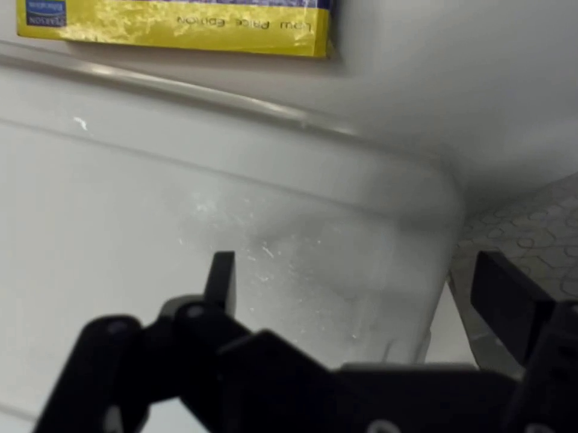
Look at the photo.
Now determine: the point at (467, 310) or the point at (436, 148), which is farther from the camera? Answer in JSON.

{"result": "point at (436, 148)"}

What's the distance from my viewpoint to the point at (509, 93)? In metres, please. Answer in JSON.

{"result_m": 0.259}

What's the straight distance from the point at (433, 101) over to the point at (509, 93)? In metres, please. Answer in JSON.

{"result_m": 0.041}

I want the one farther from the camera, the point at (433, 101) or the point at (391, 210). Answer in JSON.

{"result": "point at (433, 101)"}

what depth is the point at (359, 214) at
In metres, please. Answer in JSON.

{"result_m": 0.163}

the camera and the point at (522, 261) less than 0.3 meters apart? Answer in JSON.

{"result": true}

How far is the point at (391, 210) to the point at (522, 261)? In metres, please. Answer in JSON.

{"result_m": 0.085}

